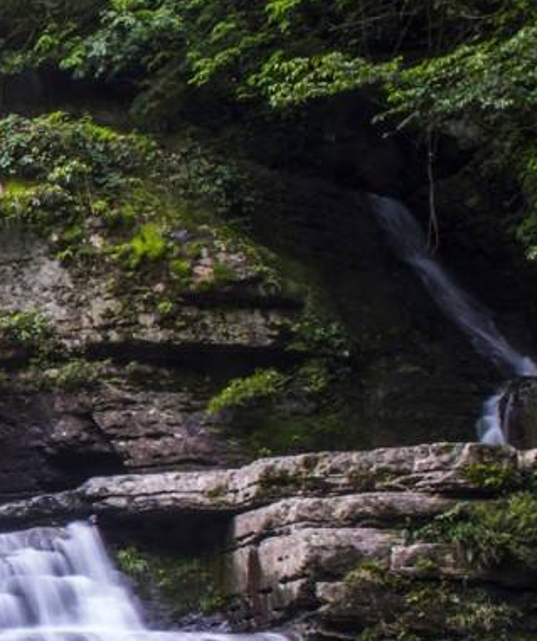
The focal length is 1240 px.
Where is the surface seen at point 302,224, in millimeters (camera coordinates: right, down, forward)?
(402, -1159, 15100)

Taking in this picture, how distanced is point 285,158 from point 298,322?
3281 mm

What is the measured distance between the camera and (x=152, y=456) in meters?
12.1

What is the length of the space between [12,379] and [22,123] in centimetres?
335

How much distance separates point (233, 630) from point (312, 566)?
1258 mm

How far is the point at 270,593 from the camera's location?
9.94 m

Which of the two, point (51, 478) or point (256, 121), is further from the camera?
point (256, 121)

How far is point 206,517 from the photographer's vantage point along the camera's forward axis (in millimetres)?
10637

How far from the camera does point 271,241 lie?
1465cm

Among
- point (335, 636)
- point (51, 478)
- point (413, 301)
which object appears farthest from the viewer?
point (413, 301)

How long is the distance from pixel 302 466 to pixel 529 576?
6.64ft

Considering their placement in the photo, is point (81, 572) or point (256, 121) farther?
point (256, 121)

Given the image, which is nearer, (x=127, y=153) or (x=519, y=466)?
(x=519, y=466)

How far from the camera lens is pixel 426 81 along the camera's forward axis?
12240 mm

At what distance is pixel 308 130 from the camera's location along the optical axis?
51.8 ft

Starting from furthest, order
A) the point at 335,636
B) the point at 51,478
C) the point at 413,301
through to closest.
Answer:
the point at 413,301
the point at 51,478
the point at 335,636

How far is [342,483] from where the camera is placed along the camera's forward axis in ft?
33.1

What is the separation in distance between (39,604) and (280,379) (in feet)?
12.6

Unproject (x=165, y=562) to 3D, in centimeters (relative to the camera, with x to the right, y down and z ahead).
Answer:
(-91, 215, 1085)

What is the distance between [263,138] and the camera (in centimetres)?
1556

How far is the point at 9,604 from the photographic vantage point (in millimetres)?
9788

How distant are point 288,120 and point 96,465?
5578 millimetres

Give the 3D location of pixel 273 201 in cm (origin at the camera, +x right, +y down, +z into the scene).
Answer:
(6, -145, 1515)
